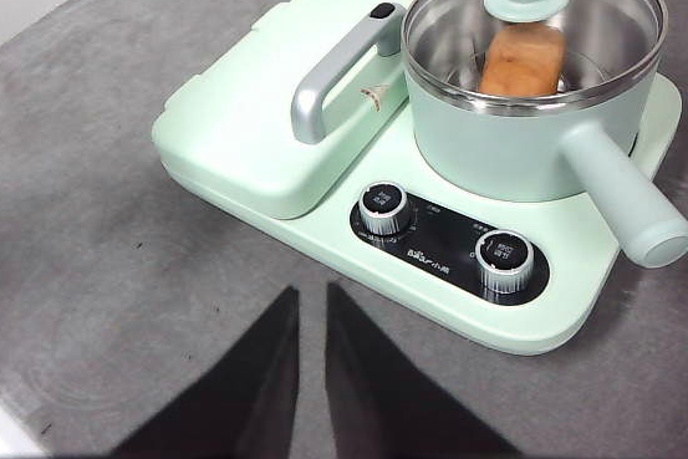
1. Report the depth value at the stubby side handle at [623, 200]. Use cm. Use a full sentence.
From where the picture was taken, the stubby side handle at [623, 200] is about 28.6cm away.
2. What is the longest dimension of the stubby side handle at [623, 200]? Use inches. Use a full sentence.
At full length, the stubby side handle at [623, 200] measures close to 3.4in.
